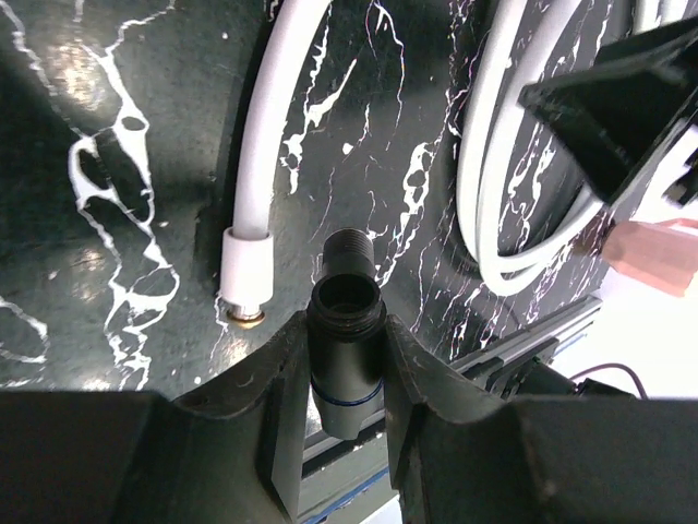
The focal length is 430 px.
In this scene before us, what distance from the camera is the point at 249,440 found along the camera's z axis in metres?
0.052

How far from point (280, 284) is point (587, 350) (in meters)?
0.793

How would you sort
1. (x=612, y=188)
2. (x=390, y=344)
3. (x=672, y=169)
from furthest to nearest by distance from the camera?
(x=672, y=169) > (x=612, y=188) > (x=390, y=344)

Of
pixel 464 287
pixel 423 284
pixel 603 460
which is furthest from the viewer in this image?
pixel 464 287

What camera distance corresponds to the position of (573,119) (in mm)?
208

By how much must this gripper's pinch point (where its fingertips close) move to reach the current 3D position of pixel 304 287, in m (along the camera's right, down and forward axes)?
(-0.022, -0.008, 0.078)

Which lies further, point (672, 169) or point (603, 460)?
point (672, 169)

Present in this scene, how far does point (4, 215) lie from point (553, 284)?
1.762 feet

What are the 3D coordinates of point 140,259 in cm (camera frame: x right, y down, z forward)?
(-7.9, -0.3, 16.0)

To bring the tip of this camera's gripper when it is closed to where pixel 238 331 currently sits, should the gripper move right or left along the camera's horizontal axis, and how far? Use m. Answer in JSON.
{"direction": "left", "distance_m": 0.053}

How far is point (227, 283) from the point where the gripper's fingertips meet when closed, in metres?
0.058

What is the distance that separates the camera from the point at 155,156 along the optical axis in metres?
0.148

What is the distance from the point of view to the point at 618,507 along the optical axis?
0.030m

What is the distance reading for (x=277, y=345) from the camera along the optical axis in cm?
10.9

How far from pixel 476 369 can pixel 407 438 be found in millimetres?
438

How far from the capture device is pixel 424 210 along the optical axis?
0.889 feet

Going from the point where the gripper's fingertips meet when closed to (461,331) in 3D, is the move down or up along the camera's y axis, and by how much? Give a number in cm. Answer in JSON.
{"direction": "down", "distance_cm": 4.1}

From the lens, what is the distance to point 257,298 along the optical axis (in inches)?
7.19

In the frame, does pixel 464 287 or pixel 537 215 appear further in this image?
pixel 537 215

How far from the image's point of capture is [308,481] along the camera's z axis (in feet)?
1.047

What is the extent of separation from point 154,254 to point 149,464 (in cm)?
14.4

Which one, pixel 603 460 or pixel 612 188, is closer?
pixel 603 460

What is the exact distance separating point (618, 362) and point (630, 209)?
313 mm

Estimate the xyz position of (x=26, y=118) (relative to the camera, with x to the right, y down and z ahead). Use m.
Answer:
(-0.092, -0.042, 0.120)

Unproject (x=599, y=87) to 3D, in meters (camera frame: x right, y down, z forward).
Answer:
(0.112, -0.080, 0.189)

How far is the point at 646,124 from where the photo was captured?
179mm

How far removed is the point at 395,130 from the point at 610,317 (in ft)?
2.402
